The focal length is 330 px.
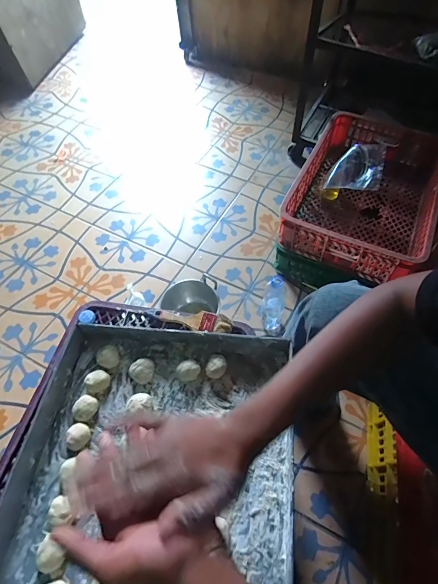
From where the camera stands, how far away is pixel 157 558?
268 millimetres

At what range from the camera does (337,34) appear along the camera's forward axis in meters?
1.198

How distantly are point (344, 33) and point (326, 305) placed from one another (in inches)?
50.34

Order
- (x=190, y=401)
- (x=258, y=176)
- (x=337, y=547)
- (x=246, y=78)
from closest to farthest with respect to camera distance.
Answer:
(x=190, y=401)
(x=337, y=547)
(x=258, y=176)
(x=246, y=78)

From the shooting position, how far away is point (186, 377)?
0.666 m

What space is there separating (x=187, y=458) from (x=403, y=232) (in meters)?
1.005

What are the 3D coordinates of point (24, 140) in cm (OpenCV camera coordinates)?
(-91.7, -73.2, 164.6)

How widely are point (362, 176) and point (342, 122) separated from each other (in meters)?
0.331

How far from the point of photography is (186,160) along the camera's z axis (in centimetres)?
152.2

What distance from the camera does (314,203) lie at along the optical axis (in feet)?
3.663

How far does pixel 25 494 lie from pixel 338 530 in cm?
65.6

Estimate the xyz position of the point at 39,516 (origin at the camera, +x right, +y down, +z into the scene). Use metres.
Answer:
(-0.289, 0.368, 0.581)

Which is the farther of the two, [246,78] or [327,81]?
[246,78]

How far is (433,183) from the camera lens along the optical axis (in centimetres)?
98.6

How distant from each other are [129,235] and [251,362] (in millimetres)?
815

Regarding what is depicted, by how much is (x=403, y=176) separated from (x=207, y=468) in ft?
4.013

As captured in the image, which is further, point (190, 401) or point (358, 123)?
point (358, 123)

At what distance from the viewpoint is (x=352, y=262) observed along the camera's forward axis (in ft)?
3.020

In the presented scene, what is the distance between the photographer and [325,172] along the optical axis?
3.941ft

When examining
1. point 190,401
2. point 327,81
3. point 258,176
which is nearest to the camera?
point 190,401

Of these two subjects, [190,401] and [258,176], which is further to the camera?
[258,176]

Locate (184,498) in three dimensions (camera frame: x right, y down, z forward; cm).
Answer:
(-2.8, 18.1, 29.8)

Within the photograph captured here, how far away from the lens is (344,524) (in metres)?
0.756
